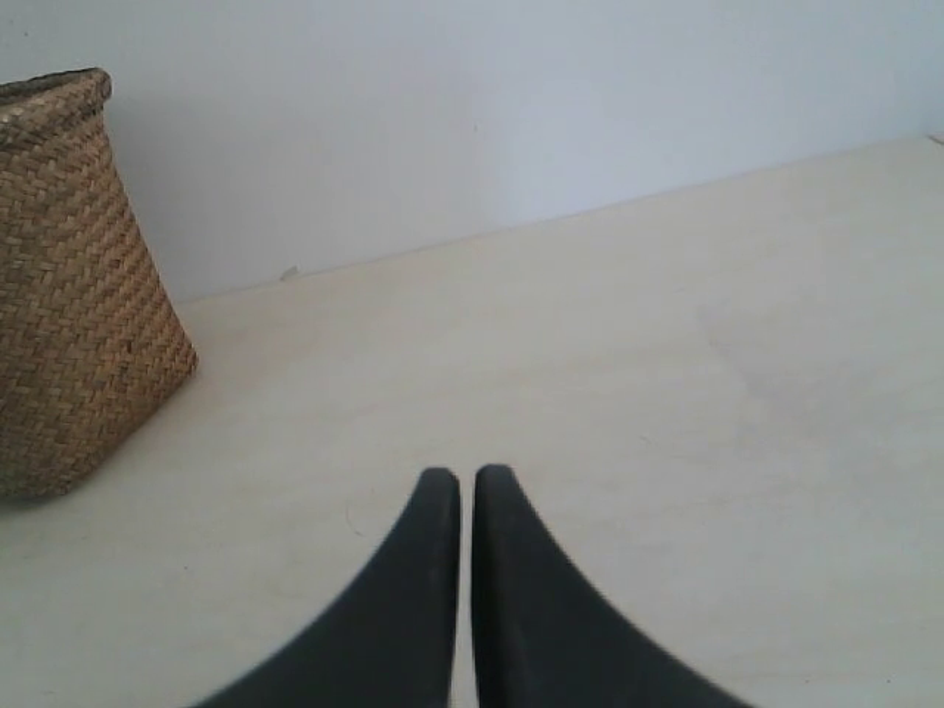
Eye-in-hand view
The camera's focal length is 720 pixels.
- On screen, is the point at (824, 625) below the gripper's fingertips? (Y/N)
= Y.
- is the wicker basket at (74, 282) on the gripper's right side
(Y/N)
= N.
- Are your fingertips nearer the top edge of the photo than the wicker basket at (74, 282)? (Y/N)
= N.
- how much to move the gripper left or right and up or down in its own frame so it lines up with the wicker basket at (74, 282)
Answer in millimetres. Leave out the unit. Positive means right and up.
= -250, -69
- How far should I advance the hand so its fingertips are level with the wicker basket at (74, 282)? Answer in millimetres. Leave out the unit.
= 354
